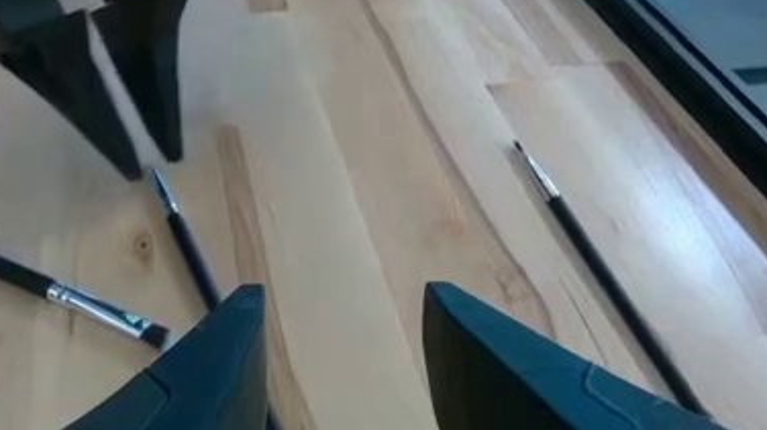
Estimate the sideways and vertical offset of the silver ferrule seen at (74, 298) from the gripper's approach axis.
Left by 9.2 cm; down by 6.4 cm
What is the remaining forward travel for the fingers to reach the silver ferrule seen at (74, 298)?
12.2 cm
